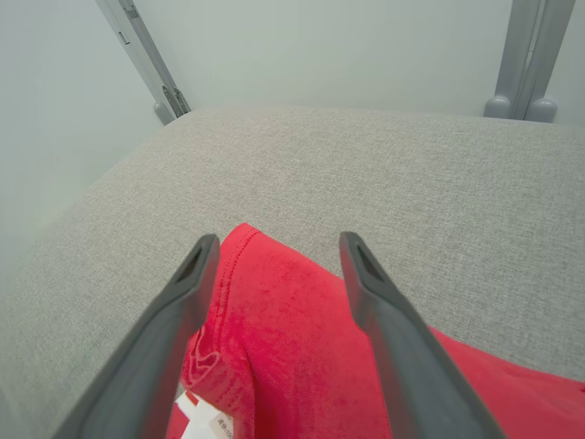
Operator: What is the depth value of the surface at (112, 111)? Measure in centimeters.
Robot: 91.6
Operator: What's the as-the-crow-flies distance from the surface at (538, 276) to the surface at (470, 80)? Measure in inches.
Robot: 19.9
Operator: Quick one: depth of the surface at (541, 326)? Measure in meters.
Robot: 0.182
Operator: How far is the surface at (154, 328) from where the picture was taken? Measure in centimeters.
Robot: 6.7
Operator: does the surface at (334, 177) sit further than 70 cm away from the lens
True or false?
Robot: False
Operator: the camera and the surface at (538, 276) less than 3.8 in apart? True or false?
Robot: False
